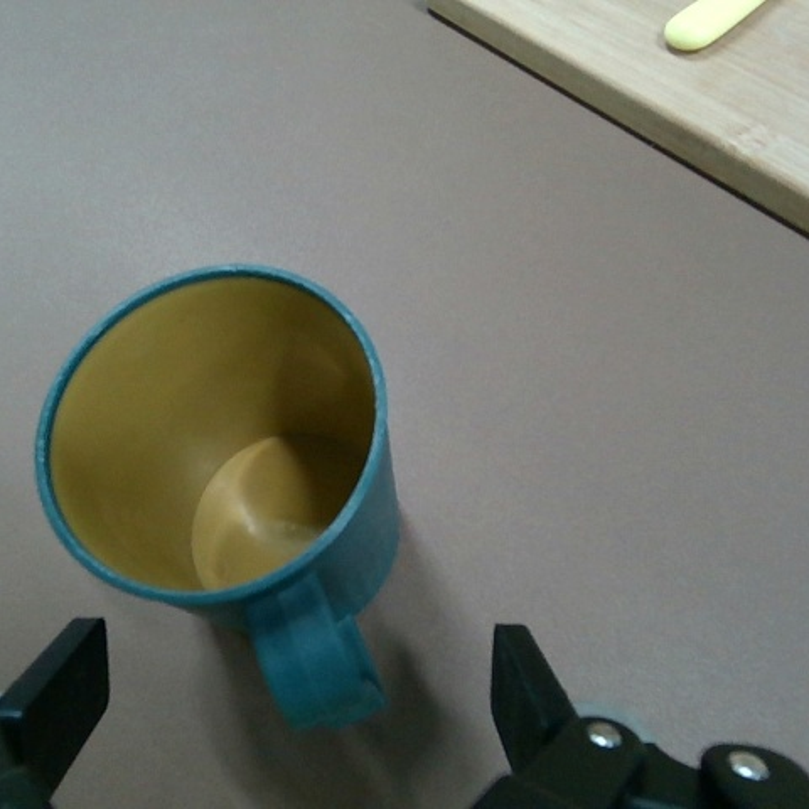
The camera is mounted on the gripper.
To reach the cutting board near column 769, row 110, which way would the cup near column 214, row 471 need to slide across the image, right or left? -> right
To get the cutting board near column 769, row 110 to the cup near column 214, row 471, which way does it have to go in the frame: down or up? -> down
